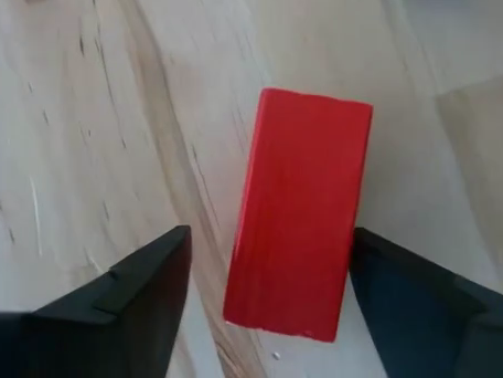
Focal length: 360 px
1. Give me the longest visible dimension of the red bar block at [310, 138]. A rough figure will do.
That's around 6 cm.
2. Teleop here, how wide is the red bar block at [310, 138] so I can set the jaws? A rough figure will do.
roughly 3 cm
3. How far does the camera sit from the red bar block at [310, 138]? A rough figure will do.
About 9 cm.
